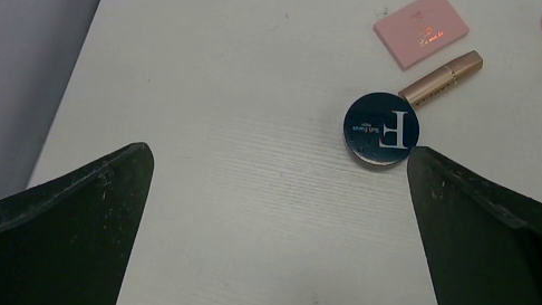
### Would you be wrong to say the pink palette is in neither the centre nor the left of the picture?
no

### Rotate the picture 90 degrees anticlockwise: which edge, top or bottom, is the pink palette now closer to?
top

